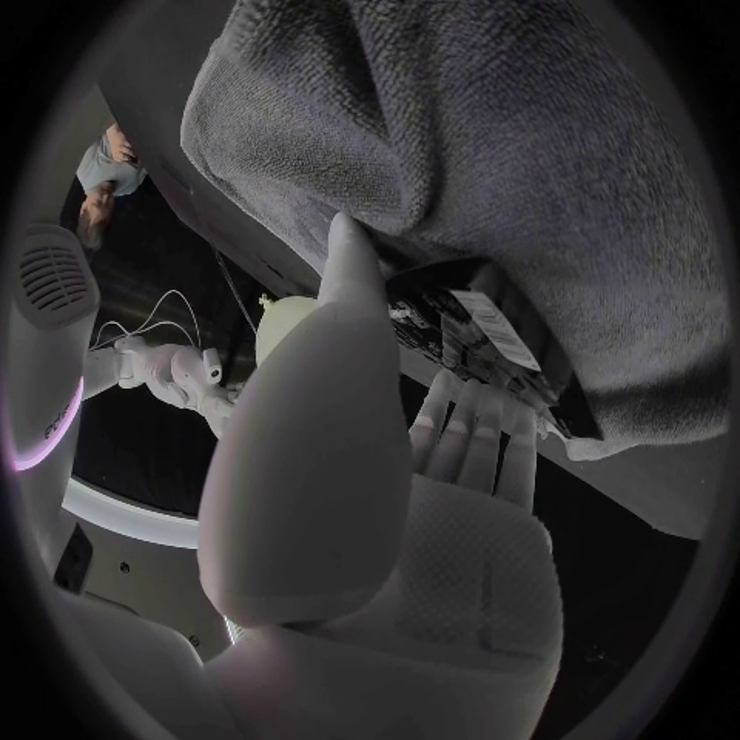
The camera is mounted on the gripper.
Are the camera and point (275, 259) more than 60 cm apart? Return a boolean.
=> False
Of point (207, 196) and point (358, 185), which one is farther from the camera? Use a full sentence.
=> Comparing point (207, 196) and point (358, 185), the more distant object is point (207, 196).
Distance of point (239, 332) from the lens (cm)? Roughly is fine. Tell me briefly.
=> Point (239, 332) has a depth from the camera of 105 cm.
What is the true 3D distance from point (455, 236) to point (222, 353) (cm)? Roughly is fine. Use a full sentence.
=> The real-world distance between point (455, 236) and point (222, 353) is approximately 131 cm.
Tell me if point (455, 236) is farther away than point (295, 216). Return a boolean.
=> False
